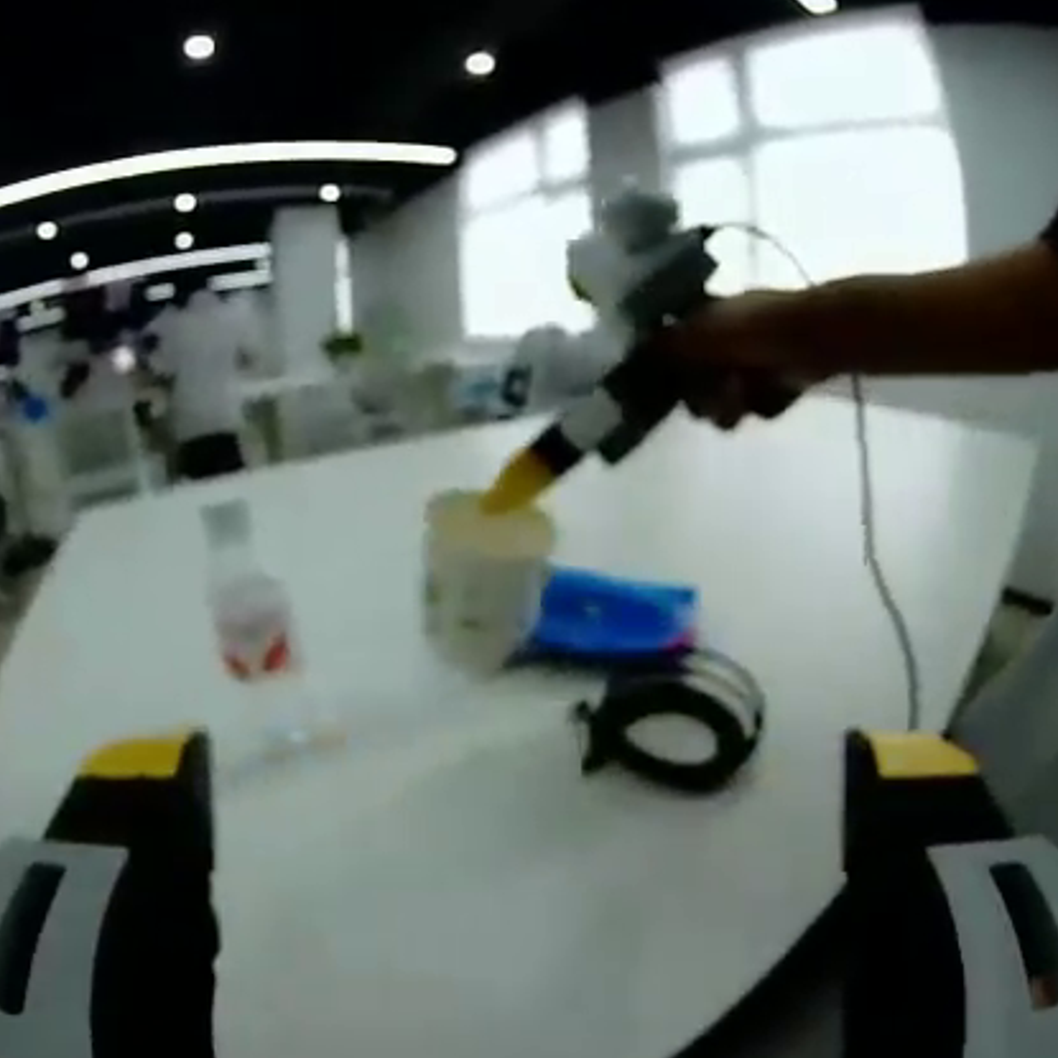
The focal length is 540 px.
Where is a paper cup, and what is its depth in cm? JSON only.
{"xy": [485, 562], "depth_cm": 25.8}
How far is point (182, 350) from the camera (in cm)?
218.8
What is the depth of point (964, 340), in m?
0.17
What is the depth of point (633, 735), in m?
0.34
